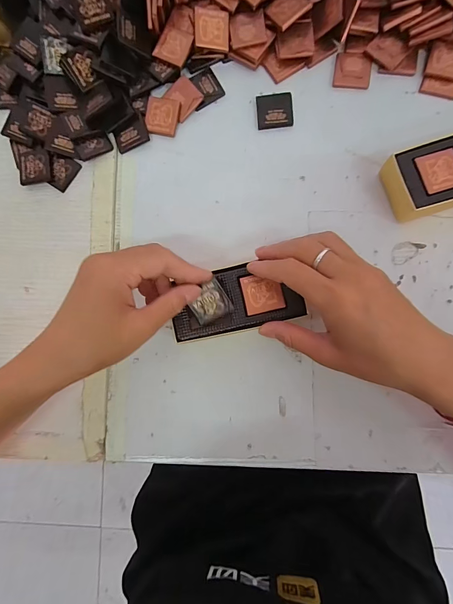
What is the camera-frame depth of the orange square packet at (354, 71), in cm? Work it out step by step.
Edges: (334, 71), (371, 71)
Actual size across the view: about 3.6 cm
Size in the image = 371 - 334 = 37 px
Focal length: about 320 px
Depth = focal length * actual size / size in the image = 320 * 3.6 / 37 = 31.1 cm
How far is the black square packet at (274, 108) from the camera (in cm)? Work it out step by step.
Edges: (256, 111), (293, 111)
Actual size across the view: about 3.6 cm
Size in the image = 293 - 256 = 37 px
Depth = focal length * actual size / size in the image = 320 * 3.6 / 37 = 31.1 cm
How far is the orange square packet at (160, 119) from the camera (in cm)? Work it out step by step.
Edges: (165, 98), (158, 135)
Actual size across the view: about 3.8 cm
Size in the image = sqrt((165 - 158)^2 + (135 - 98)^2) = 38 px
Depth = focal length * actual size / size in the image = 320 * 3.8 / 38 = 32.0 cm
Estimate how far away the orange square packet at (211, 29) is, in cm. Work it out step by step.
Edges: (214, 5), (214, 51)
Actual size across the view: about 4.5 cm
Size in the image = 51 - 5 = 46 px
Depth = focal length * actual size / size in the image = 320 * 4.5 / 46 = 31.3 cm
